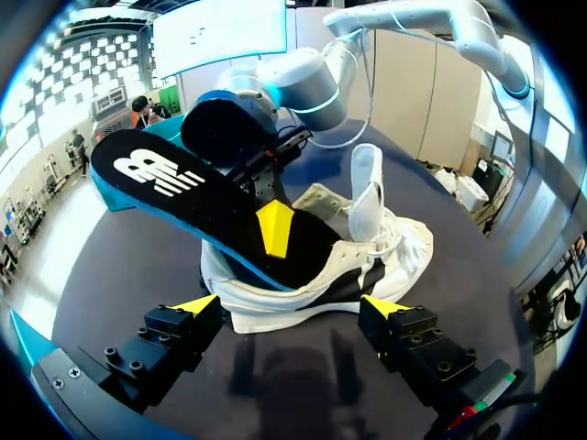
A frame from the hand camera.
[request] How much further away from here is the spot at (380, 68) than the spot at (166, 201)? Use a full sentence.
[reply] Taking the spot at (166, 201) as the reference, the spot at (380, 68) is farther away by 1290 mm.
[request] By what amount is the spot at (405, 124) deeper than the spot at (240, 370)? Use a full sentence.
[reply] Seen from the camera, the spot at (405, 124) lies further off than the spot at (240, 370) by about 1649 mm.
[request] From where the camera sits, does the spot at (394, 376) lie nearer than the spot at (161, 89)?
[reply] Yes
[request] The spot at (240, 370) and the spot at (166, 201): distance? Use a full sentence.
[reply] The real-world distance between the spot at (240, 370) and the spot at (166, 201) is approximately 181 mm.
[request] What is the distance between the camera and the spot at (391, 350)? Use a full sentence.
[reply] The spot at (391, 350) appears at a camera distance of 65 mm.
